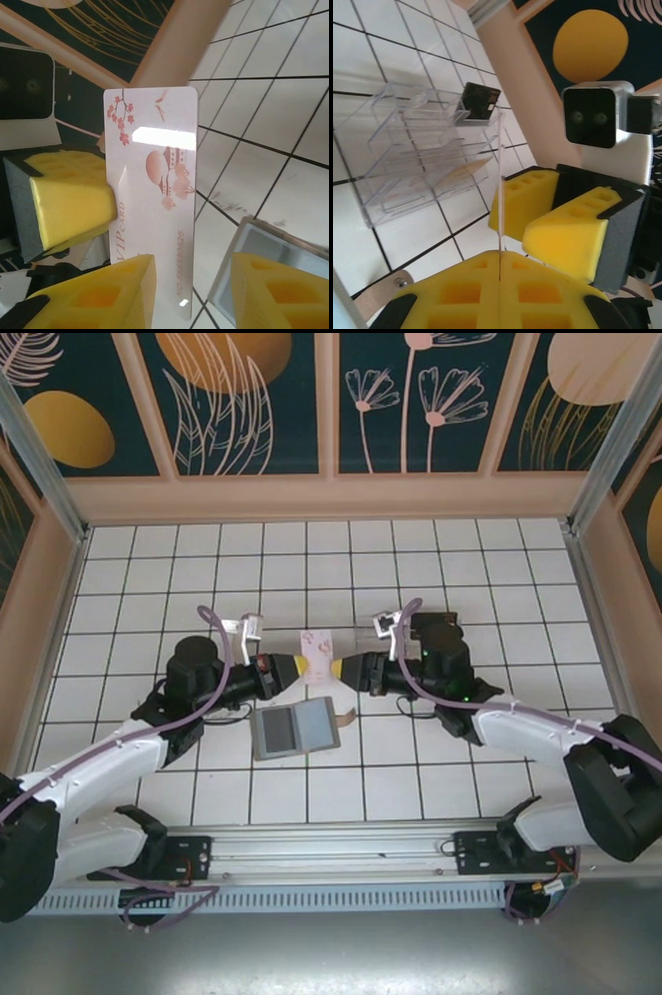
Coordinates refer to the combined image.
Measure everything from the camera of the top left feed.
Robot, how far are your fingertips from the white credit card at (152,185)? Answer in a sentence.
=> The fingertips are 34 mm from the white credit card at (152,185).
